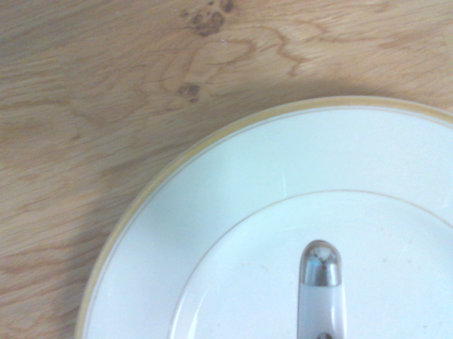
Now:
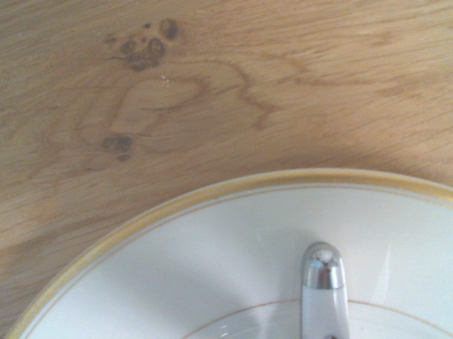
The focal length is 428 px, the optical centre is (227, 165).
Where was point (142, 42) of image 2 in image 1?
[207, 15]
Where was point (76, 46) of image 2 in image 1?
[157, 20]
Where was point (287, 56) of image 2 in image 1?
[312, 21]
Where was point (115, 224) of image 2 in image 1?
[189, 148]
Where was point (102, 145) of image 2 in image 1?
[178, 91]
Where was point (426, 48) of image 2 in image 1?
[414, 13]
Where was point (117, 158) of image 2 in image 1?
[189, 100]
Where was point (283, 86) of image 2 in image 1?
[310, 44]
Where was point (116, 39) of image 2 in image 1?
[188, 14]
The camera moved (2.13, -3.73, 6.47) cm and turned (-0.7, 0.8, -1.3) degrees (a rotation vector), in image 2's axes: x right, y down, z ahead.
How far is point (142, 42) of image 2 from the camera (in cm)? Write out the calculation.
In image 1: (207, 15)
Lens distortion: small
Corrected for the turn = (207, 15) rotated by (0.7, -0.8, 1.3) degrees = (204, 9)
Shift in x = 204 - 142 = 62 px
Pixels from centre = 204 - 227 = -23 px
Depth = (focal length · move right - pixels from centre · move ahead) / shift = (428 · 2.13 - (-23) · 6.47) / 62 = (911.64 - (-148.81)) / 62 = 1060.45 / 62 = 17.1 cm
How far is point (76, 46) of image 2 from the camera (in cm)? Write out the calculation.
In image 1: (157, 20)
Lens distortion: small
Corrected for the turn = (157, 20) rotated by (0.7, -0.8, 1.3) degrees = (154, 12)
Shift in x = 154 - 76 = 78 px
Pixels from centre = 154 - 227 = -73 px
Depth = (focal length · move right - pixels from centre · move ahead) / shift = (428 · 2.13 - (-73) · 6.47) / 78 = (911.64 - (-472.31)) / 78 = 1383.95 / 78 = 17.7 cm
